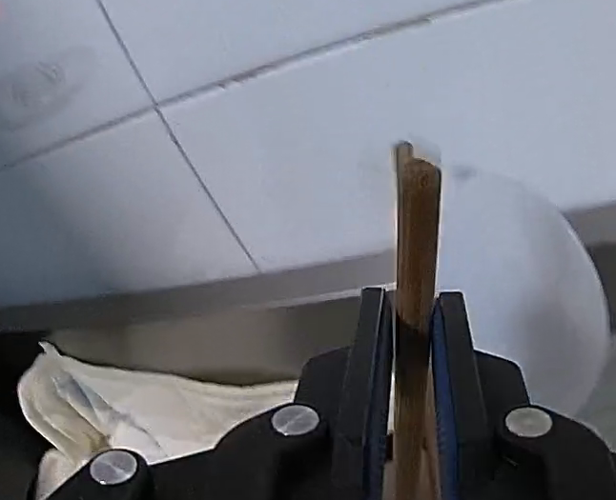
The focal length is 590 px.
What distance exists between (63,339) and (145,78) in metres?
0.223

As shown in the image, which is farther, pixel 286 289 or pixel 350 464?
pixel 286 289

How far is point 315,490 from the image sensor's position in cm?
7.5

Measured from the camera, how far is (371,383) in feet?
0.302

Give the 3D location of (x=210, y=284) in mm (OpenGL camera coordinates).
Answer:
(-58, -21, -342)

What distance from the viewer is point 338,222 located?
0.950ft

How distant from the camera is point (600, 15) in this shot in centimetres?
18.7

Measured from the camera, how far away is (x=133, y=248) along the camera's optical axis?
34.4 centimetres

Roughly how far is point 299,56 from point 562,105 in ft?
0.364

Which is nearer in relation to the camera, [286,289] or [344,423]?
[344,423]

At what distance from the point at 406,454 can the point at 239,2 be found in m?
0.182

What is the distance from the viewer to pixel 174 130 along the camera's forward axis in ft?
0.901

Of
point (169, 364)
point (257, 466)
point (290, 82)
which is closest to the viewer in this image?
point (257, 466)

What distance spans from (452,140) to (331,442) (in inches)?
7.33

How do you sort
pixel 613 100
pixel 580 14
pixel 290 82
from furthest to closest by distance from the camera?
pixel 290 82, pixel 613 100, pixel 580 14

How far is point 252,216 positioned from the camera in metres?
0.301

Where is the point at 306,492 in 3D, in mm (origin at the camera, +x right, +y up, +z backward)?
(-1, -33, -75)

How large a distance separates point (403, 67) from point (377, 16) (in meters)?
0.024

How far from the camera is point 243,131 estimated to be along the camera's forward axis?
0.265 meters

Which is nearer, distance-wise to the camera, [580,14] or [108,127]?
[580,14]

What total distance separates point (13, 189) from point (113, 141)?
4.02 inches

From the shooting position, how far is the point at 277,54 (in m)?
0.233

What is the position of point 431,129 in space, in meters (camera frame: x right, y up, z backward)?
(0.052, 0.051, -0.241)
